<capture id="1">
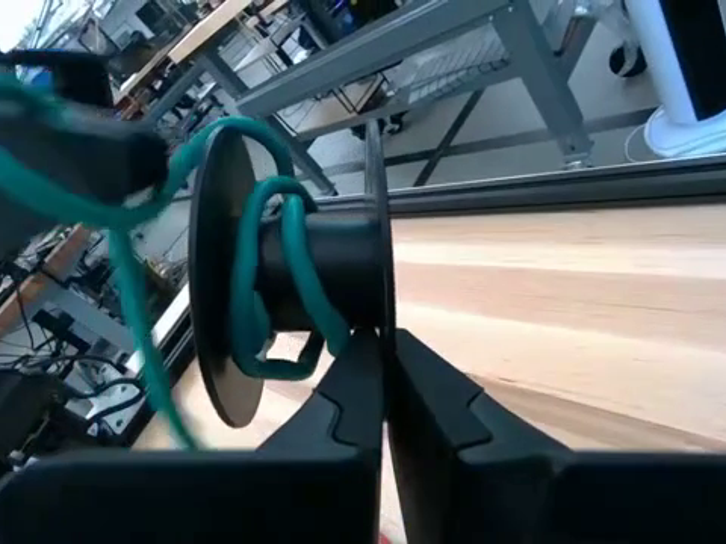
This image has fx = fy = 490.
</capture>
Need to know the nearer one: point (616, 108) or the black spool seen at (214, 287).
The black spool seen at (214, 287)

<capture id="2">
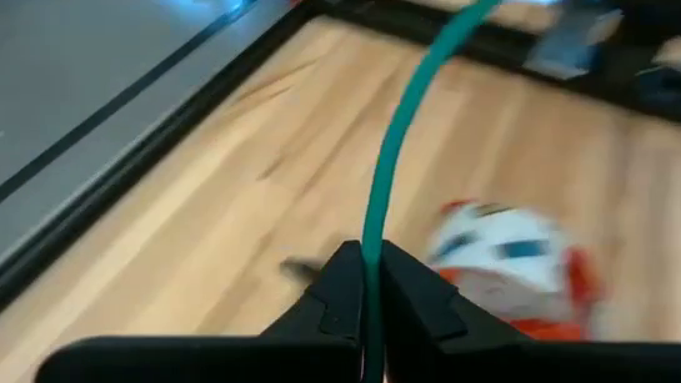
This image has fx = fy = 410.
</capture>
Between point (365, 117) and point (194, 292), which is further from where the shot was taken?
Point (365, 117)

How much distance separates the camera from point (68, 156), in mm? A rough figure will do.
About 1435 millimeters

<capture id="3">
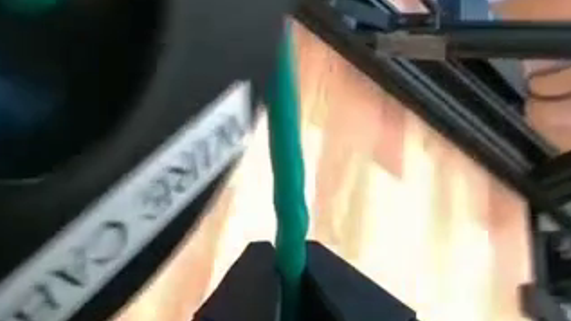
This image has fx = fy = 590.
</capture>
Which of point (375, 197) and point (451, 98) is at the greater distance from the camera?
Point (451, 98)

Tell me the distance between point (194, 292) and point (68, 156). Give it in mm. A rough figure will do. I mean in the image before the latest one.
About 1446 millimeters

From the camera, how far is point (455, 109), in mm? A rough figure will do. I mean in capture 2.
About 443 millimeters

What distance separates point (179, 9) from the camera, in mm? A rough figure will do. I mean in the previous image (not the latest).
About 2101 millimeters

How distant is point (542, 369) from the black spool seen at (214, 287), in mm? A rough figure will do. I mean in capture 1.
About 243 millimeters

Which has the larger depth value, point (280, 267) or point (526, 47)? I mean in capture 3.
Point (526, 47)

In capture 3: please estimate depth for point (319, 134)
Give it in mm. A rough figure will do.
About 404 millimeters

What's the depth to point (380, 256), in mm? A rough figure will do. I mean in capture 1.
About 110 millimeters

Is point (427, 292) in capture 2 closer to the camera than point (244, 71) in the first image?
Yes

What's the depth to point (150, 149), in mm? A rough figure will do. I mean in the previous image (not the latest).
About 382 millimeters

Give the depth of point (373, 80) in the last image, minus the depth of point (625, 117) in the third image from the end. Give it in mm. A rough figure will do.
-1109 millimeters

